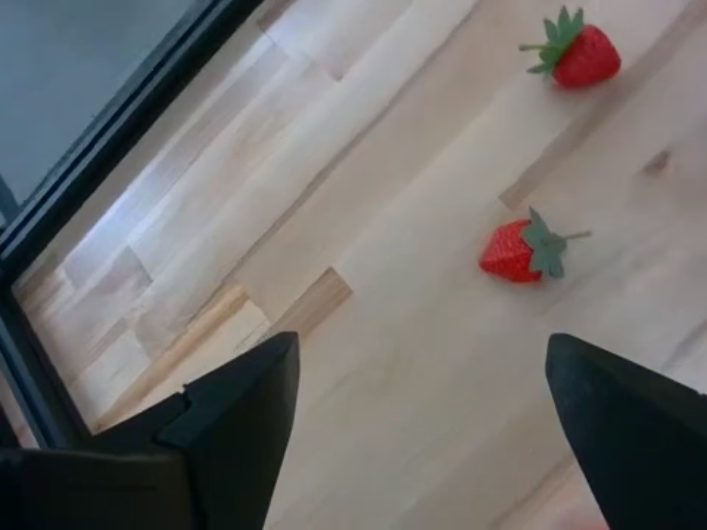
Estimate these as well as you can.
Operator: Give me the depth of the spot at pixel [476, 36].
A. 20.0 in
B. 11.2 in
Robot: B
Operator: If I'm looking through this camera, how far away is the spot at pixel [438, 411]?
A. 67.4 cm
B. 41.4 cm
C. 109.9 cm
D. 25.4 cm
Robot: D
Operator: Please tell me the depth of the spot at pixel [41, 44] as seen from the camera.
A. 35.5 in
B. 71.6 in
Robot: B
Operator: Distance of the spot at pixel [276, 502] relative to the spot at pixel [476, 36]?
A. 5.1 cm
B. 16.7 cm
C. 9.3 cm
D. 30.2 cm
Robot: D
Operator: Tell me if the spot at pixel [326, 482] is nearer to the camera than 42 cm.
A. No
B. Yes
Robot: B
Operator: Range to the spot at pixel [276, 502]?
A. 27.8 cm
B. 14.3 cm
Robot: A
